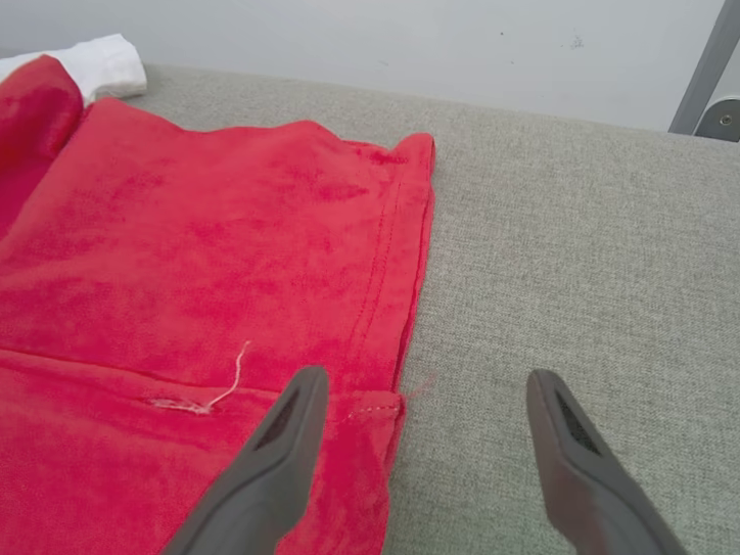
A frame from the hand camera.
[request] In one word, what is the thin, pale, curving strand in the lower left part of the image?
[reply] Thread
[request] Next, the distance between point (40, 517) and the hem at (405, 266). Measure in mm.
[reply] 139 millimeters
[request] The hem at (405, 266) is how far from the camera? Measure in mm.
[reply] 202 millimeters
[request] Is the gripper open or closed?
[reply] The gripper is open.
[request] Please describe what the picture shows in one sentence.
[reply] A red piece of fabric with stitched seams lies on a grey textured surface, with two grey gripper fingers in the foreground and a white item at the upper left.
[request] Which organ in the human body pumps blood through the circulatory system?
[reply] The heart pumps blood through the circulatory system.
